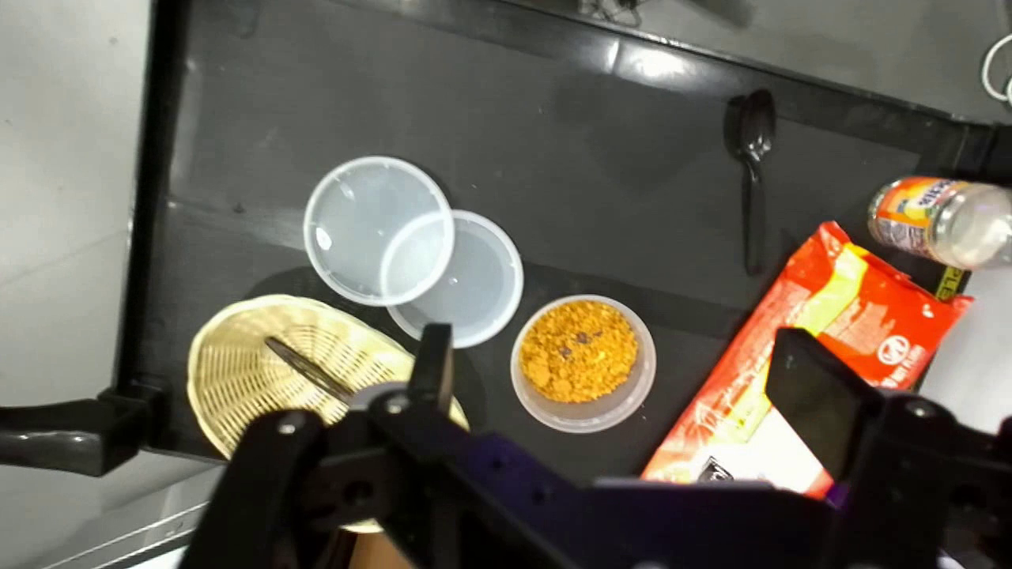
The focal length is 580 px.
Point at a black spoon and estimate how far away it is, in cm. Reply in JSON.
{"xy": [756, 173], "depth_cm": 47.4}
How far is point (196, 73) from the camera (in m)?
0.442
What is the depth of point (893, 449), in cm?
9.5
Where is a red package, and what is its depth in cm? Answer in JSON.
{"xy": [735, 395], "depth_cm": 48.5}
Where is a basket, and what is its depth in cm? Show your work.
Position in the image: (236, 378)
Opposite edges: (188, 396), (377, 330)
Apparent size = sqrt((377 - 188)**2 + (396 - 330)**2) = 200 px
Real size ~ 15.5 cm
Distance from the camera = focal length * real size / apparent size = 580 * 15.5 / 200 = 45.0 cm
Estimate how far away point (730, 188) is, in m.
0.481
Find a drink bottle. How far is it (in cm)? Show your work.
Position in the image: (924, 217)
Opposite edges: (937, 261), (947, 179)
Apparent size = sqrt((947 - 937)**2 + (261 - 179)**2) = 83 px
Real size ~ 6.4 cm
Distance from the camera = focal length * real size / apparent size = 580 * 6.4 / 83 = 44.7 cm
